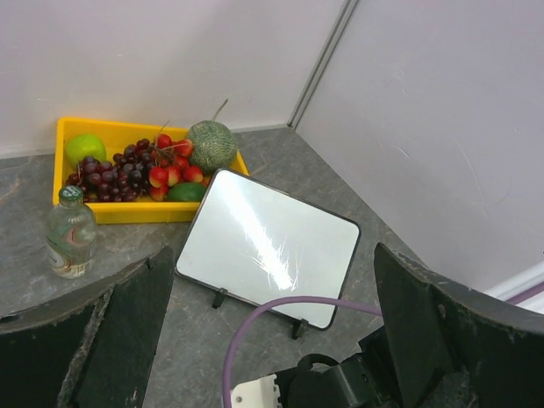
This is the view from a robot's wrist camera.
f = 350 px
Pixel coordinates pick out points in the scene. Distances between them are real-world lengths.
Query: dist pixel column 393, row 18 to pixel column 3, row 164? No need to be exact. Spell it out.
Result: Ninety-two centimetres
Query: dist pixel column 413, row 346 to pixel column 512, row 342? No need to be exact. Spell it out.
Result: Five centimetres
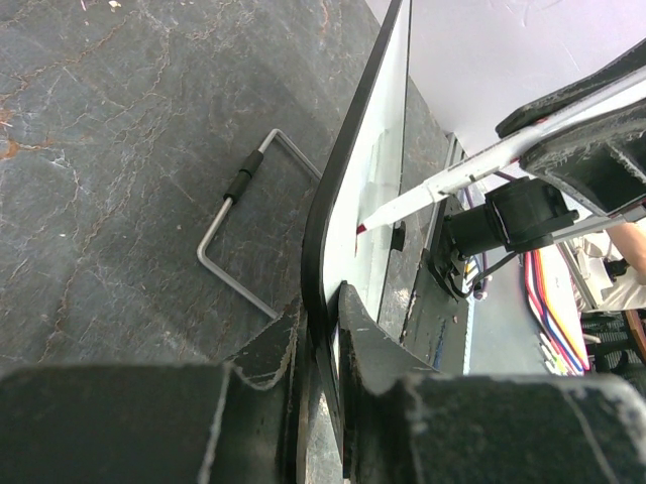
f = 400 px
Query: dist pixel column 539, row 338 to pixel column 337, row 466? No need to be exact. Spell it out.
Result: Sixty-three centimetres
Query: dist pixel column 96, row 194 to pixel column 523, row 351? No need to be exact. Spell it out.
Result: Sixty-seven centimetres
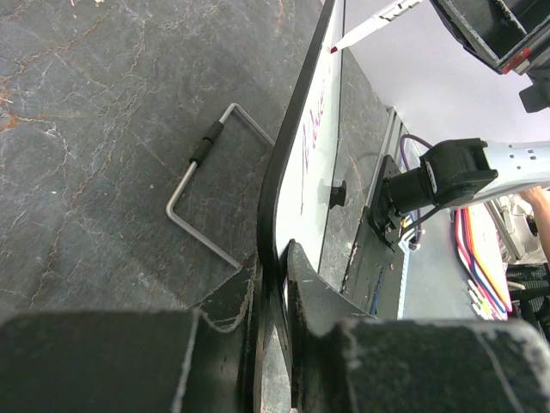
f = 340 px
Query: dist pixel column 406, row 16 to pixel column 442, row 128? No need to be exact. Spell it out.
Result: Twenty-six centimetres
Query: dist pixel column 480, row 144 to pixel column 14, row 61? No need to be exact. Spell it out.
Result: Fifty-one centimetres
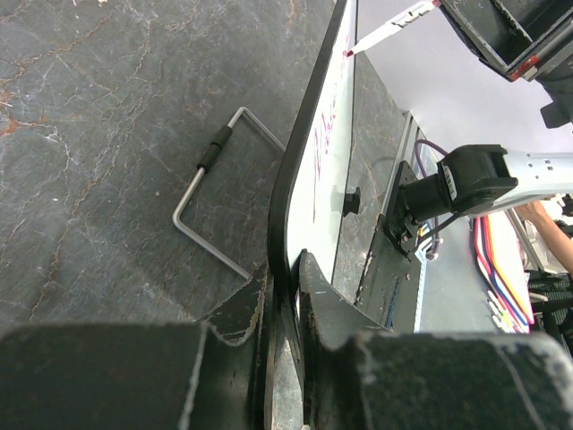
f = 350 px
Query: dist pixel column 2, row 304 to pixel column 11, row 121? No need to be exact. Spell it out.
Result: Ten centimetres
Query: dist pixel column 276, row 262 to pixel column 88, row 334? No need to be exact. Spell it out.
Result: Eight centimetres
